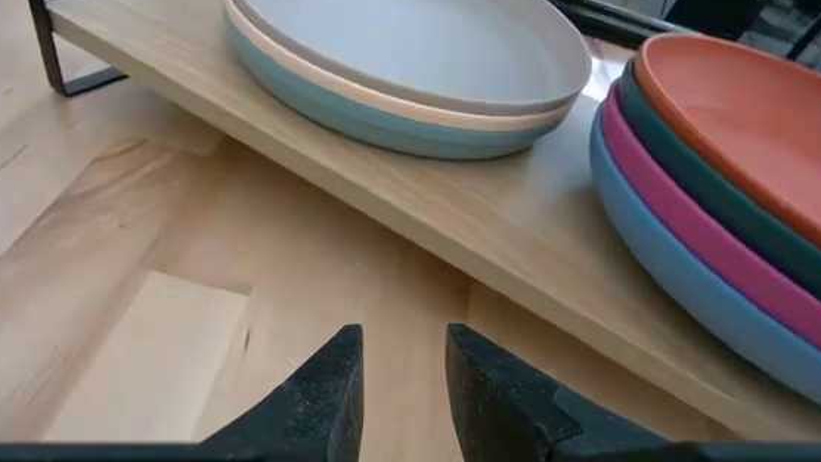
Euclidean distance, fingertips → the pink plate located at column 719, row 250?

10.0 cm.

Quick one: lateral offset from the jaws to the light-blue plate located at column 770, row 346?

Right 10.9 cm.

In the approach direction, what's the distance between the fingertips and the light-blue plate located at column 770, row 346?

2.8 cm.

